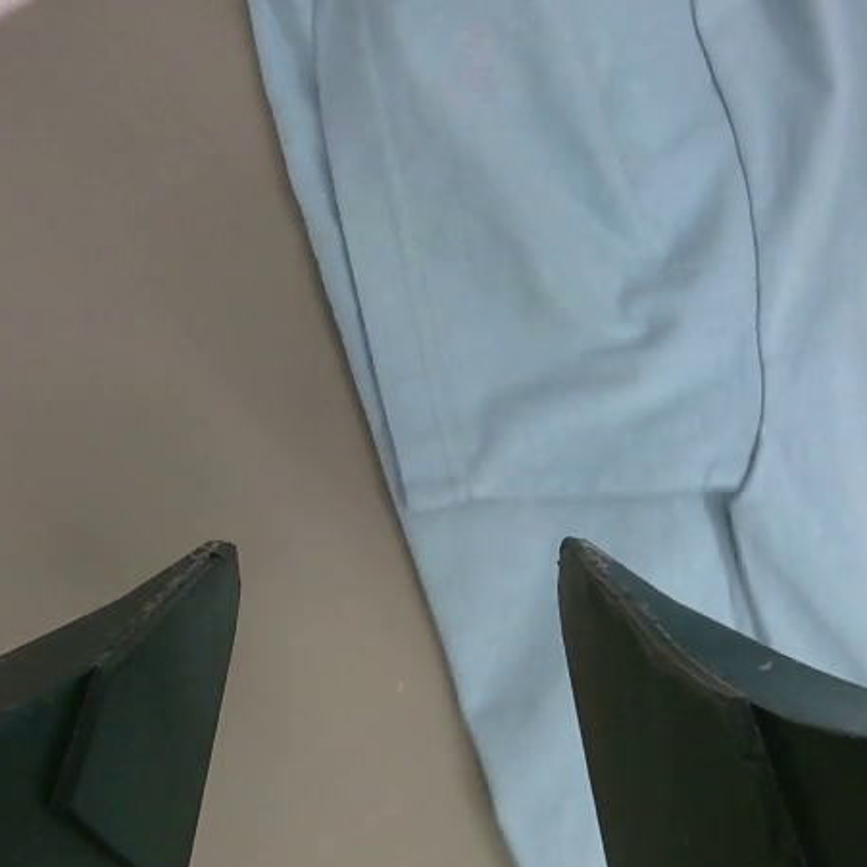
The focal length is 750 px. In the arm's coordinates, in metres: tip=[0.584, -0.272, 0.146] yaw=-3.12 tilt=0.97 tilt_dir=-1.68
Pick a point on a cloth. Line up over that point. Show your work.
Cloth: pixel (635, 241)
Going straight down, the gripper lands at: (342, 548)
Offset right in the image ≈ 0.105 m
Offset up in the image ≈ 0.110 m
Image right, in the arm's axes = (cos(yaw), sin(yaw)) = (cos(-3.12), sin(-3.12)) = (-1.000, -0.022)
Image up, in the arm's axes = (-sin(yaw), cos(yaw)) = (0.022, -1.000)
Move = offset right · image right + offset up · image up = 0.105 · (-1.000, -0.022) + 0.110 · (0.022, -1.000) = (-0.103, -0.112) m
Goal = tip + move = (0.584, -0.272) + (-0.103, -0.112) = (0.481, -0.384) m
Length of the move = √((-0.103)² + (-0.112)²) = 0.152 m
Already lined up (within 0.02 m)? 0.152 ≥ 0.02, so no
